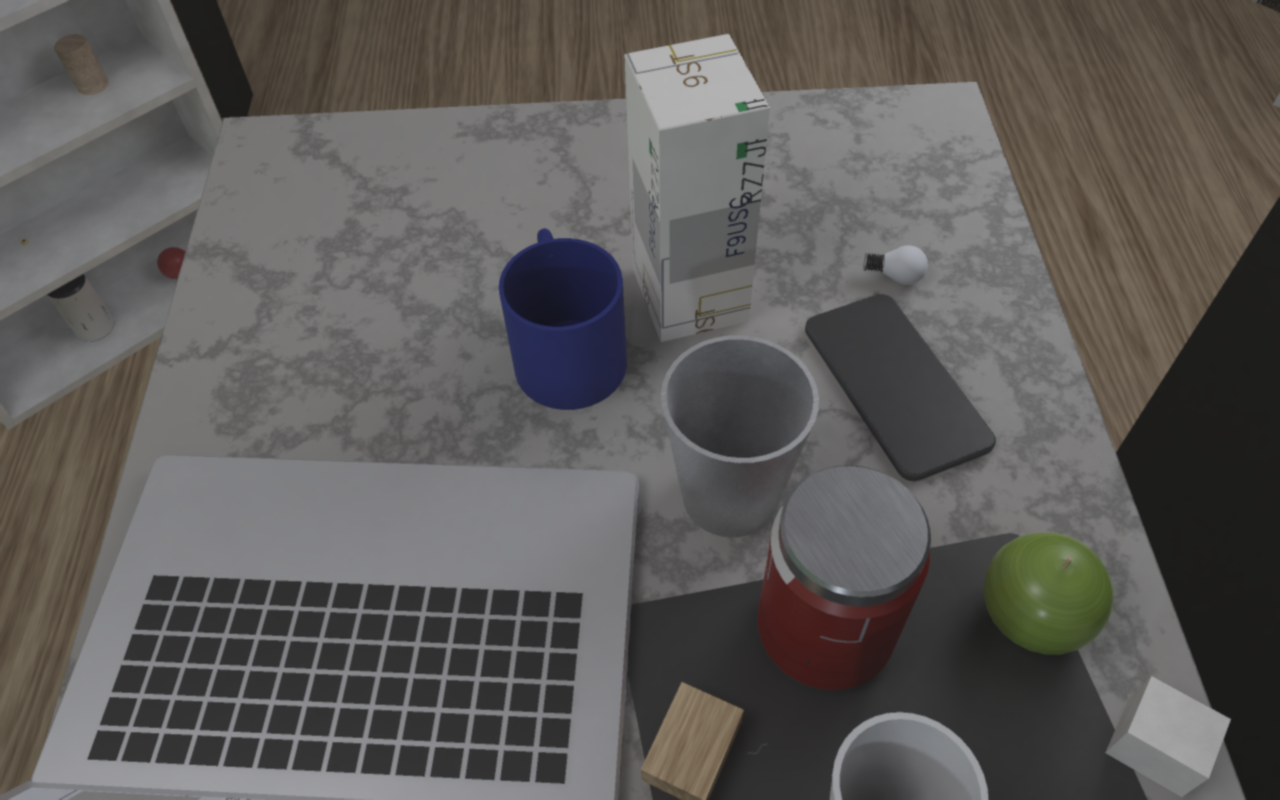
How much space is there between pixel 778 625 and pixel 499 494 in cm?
20.2

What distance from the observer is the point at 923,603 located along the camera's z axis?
628 millimetres

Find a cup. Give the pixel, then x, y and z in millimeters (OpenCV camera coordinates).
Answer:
(737, 420), at (62, 13, 663)

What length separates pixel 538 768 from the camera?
563 mm

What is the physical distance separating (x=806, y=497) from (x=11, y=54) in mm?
1551

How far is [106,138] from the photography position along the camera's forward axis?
1736 mm

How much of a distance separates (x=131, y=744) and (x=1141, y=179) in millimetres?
2024

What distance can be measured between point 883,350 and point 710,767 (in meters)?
0.32

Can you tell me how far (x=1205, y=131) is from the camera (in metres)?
2.11

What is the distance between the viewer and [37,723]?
4.749 feet

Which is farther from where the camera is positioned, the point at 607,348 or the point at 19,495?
the point at 19,495

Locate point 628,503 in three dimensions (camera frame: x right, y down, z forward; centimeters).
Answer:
(-0.7, 6.5, 66.0)

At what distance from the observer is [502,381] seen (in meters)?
0.73

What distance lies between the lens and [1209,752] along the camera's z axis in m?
0.54

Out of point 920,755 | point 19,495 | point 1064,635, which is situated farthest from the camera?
point 19,495

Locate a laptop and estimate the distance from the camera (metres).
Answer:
(355, 637), 0.611 metres

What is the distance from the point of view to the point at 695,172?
2.062 feet

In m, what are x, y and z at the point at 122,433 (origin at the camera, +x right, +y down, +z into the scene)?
(-0.859, 0.056, 1.732)

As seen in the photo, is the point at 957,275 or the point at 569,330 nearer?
the point at 569,330
